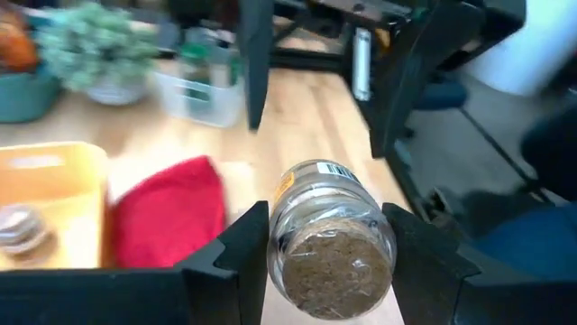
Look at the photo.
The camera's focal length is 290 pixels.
**Of the two, the point at <77, 215> and the point at <297, 54>, which one is farther back?**
the point at <297, 54>

**Estimate the camera's range to the point at <449, 116>.**
about 222.1 cm

**What's the range from the camera to the point at <190, 251>?**
about 28.3 cm

